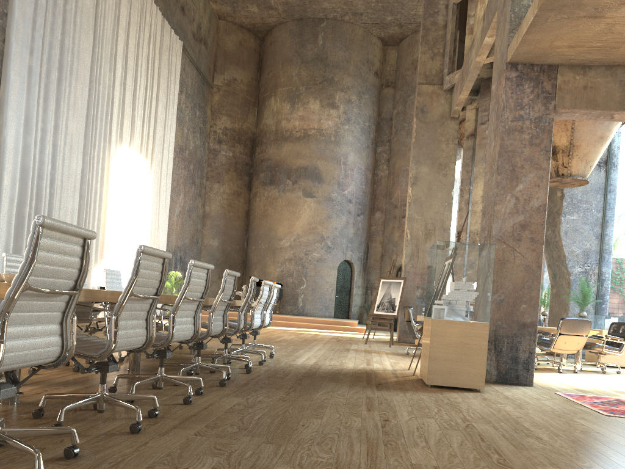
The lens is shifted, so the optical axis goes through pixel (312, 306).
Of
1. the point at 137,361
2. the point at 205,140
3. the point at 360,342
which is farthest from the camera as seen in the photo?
the point at 205,140

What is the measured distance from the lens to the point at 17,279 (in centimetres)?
194

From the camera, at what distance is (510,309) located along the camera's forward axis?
6.43 metres

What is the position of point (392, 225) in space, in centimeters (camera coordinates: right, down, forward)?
(316, -323, 2110)

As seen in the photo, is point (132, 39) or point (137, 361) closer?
point (137, 361)

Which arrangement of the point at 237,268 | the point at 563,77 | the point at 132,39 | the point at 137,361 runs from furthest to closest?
1. the point at 237,268
2. the point at 132,39
3. the point at 563,77
4. the point at 137,361

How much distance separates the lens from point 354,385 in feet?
17.7

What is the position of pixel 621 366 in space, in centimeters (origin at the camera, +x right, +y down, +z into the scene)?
(607, 116, 1053)

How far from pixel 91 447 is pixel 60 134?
10.1m

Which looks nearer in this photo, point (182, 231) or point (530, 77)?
point (530, 77)

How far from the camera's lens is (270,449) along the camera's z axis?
2.79 metres

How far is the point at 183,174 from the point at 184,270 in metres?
3.35

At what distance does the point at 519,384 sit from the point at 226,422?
170 inches

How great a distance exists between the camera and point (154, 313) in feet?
11.0

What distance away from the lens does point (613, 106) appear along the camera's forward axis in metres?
6.32

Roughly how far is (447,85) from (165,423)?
40.7 ft

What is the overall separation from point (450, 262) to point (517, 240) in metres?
52.7

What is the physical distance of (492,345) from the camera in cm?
646

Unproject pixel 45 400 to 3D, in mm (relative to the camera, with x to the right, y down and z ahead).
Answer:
(-1531, 538, 3075)

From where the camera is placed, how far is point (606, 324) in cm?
2659

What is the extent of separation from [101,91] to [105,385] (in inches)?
438

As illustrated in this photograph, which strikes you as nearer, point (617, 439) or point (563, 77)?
point (617, 439)

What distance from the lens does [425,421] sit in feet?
12.6
